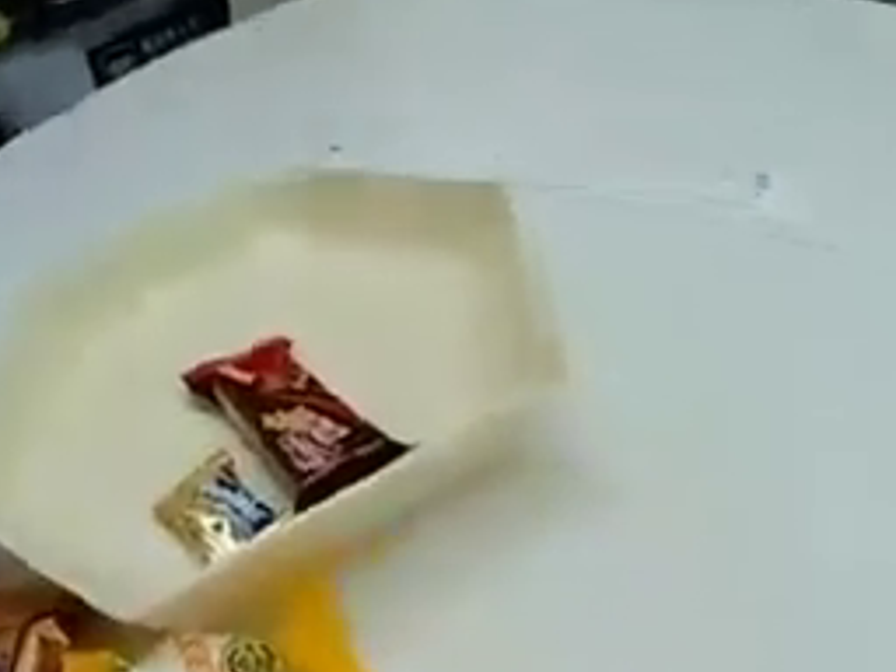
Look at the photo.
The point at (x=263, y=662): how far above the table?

Approximately 15 millimetres

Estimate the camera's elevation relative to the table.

Approximately 149 millimetres

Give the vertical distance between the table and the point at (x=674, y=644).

Approximately 0 millimetres

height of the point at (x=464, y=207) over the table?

Approximately 28 millimetres

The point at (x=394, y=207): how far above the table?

Approximately 24 millimetres

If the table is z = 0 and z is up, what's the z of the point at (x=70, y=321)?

Approximately 19 millimetres

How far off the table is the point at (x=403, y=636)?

Approximately 0 millimetres

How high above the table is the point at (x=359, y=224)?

Approximately 17 millimetres

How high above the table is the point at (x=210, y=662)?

Approximately 18 millimetres

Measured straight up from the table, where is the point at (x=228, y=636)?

Approximately 18 millimetres

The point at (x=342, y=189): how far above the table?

Approximately 29 millimetres

